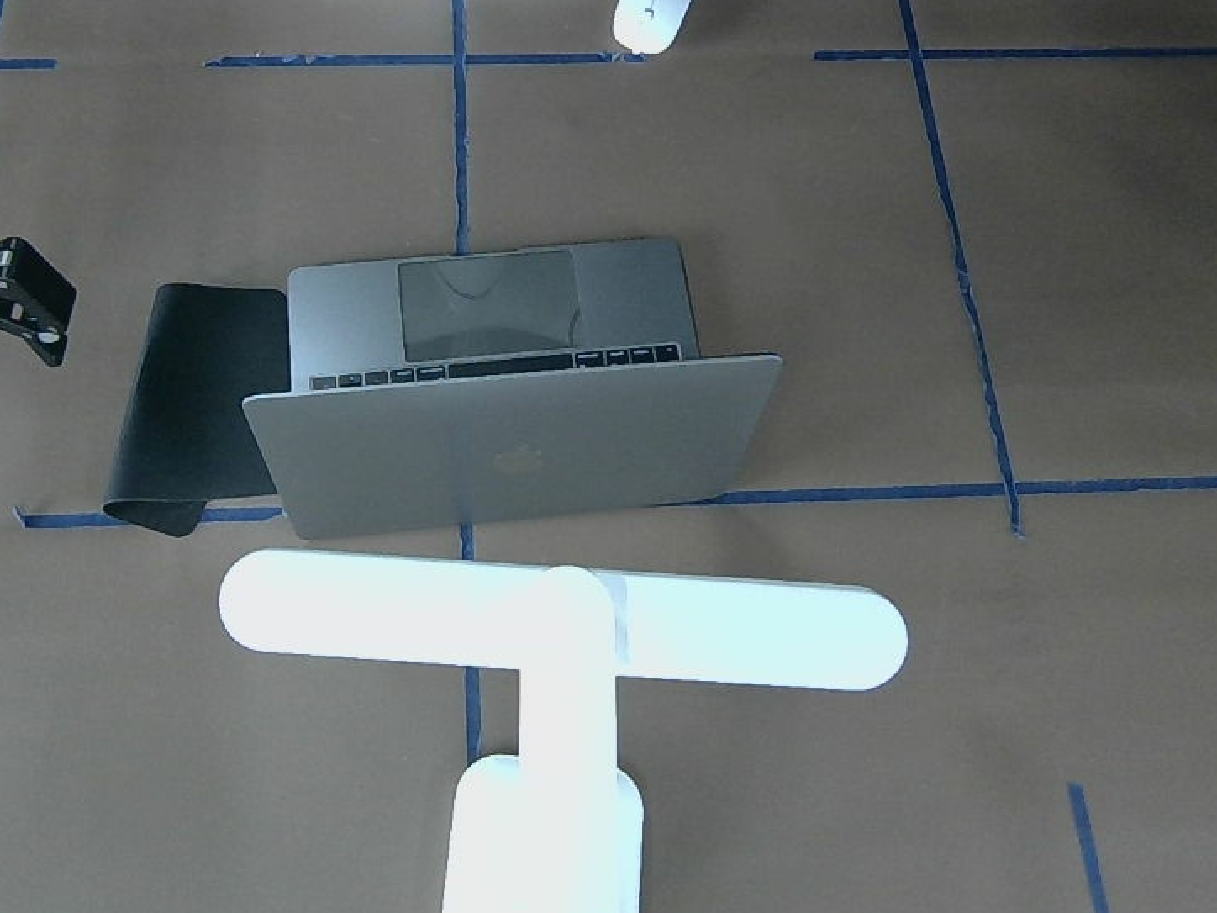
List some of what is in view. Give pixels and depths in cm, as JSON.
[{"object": "grey laptop", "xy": [427, 395], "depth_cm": 65.1}, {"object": "black mouse pad", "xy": [187, 441], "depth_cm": 83.8}, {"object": "white desk lamp", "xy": [543, 856], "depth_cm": 42.3}]
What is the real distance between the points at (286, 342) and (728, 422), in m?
0.356
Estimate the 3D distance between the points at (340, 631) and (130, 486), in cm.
40.7
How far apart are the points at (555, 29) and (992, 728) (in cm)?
65.7
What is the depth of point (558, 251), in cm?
91.7
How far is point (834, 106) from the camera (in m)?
0.999
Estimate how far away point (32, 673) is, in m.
0.778
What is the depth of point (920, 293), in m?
0.922
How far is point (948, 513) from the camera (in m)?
0.847
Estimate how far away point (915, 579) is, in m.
0.826
